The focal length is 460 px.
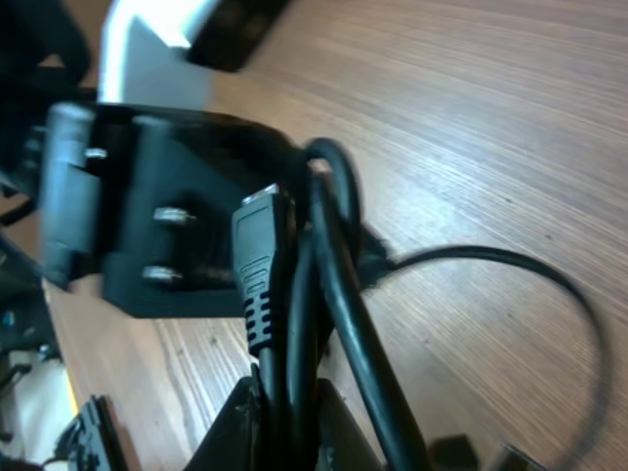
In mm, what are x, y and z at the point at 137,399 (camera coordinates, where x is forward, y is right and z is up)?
(559, -218, -202)

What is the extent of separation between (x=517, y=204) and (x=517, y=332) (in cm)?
10.2

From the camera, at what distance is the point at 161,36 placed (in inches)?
5.87

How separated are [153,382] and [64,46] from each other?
0.458 m

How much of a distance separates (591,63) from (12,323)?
241.4 cm

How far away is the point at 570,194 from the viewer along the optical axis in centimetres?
35.6

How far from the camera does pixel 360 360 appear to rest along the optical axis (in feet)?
0.273

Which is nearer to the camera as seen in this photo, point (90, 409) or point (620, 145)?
point (620, 145)

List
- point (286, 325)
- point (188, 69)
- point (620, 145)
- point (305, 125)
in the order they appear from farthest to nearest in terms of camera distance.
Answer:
point (305, 125) > point (620, 145) > point (188, 69) > point (286, 325)

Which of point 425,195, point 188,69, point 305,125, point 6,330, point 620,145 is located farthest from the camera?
point 6,330

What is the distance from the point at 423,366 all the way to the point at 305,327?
30.7 centimetres

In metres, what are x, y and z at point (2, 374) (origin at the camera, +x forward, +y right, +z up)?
(2.524, -1.775, -0.796)

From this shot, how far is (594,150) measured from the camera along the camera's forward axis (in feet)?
1.169

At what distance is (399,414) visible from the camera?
0.077 meters

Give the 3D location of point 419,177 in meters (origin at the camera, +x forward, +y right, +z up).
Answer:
(0.436, 0.098, 0.054)

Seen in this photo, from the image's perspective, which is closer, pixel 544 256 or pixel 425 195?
pixel 544 256

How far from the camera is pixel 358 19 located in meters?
0.561

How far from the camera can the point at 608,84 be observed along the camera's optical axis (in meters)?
0.367

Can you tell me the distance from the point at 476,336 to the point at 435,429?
7.6cm

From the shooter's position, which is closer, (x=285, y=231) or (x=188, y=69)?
(x=285, y=231)

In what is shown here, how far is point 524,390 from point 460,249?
11.7 centimetres

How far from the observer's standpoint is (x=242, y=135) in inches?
7.04

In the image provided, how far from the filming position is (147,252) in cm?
14.6
